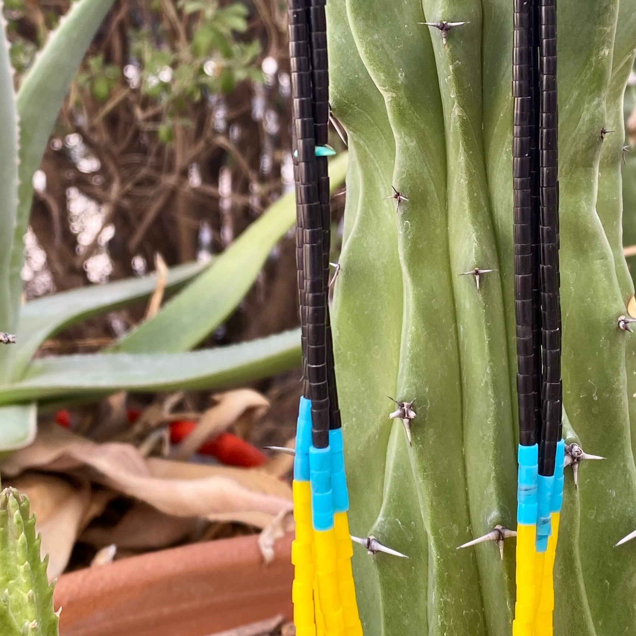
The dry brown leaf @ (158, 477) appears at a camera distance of 44.6 cm.
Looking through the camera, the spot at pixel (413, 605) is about 29.8 cm away.
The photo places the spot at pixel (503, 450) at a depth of 28.9 cm.
